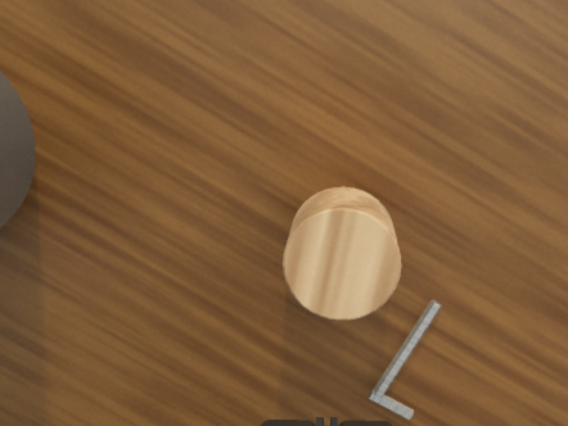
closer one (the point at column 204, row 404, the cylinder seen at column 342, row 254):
the cylinder seen at column 342, row 254
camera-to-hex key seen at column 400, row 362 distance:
19.4 cm
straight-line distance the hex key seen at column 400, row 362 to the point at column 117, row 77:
10.7 cm
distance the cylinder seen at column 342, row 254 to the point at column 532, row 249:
5.6 cm
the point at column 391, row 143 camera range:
18.2 cm
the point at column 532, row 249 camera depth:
18.6 cm
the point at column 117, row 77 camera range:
18.4 cm
